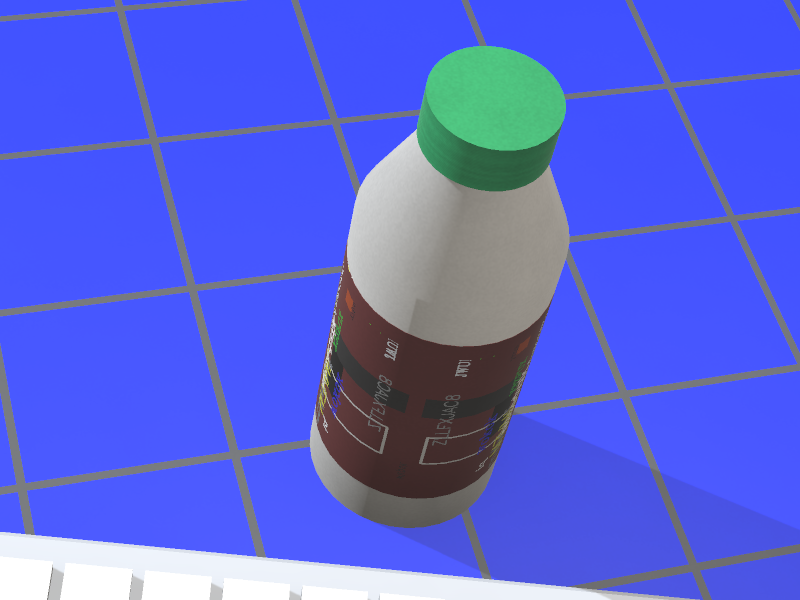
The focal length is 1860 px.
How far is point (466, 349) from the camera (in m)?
0.422
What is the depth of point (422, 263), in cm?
40.6
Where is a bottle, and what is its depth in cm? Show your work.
Pixel: (443, 293)
Edge pixels: (345, 253), (544, 319)
Apparent size = √((544 - 345)² + (319 - 253)²) = 210 px
Actual size ≈ 4.8 cm
Depth = focal length × actual size / apparent size = 1860 × 4.8 / 210 = 42.5 cm
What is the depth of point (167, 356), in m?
0.506
